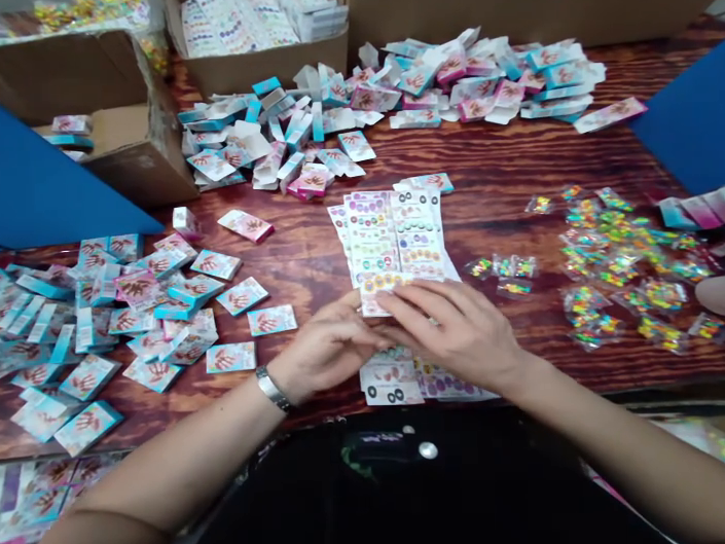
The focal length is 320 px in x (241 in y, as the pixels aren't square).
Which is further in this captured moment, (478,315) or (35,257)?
(35,257)

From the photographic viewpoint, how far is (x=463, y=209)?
1.686ft

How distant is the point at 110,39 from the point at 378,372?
739 millimetres

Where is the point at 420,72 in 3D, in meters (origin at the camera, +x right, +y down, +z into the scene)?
(0.094, -0.438, 0.521)

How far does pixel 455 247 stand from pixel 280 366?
1.107 ft

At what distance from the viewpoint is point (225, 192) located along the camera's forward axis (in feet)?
1.621

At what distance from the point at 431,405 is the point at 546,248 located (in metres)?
0.335

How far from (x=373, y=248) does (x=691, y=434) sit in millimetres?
587

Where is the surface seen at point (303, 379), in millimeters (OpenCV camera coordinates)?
(-53, 122, 280)

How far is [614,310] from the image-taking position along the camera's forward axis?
48.7cm

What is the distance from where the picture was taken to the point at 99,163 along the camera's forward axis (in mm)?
345

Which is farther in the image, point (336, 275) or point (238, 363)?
point (336, 275)

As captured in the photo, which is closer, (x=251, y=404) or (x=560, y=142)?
(x=251, y=404)

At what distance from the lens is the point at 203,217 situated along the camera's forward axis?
0.475 meters

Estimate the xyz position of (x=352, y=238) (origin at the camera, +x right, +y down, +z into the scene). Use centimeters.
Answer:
(-1.7, -6.5, 46.7)

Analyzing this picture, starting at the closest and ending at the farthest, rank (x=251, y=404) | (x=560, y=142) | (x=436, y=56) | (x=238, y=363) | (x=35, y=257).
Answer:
(x=251, y=404) < (x=238, y=363) < (x=35, y=257) < (x=436, y=56) < (x=560, y=142)

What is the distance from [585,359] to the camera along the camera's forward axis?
452 millimetres

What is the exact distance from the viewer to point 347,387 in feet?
1.330

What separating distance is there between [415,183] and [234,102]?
1.049ft

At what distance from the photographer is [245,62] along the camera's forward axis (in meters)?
0.464

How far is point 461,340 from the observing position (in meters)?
0.277

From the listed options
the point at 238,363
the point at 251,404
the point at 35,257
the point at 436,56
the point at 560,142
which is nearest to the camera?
the point at 251,404

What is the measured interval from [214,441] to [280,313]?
0.641 ft
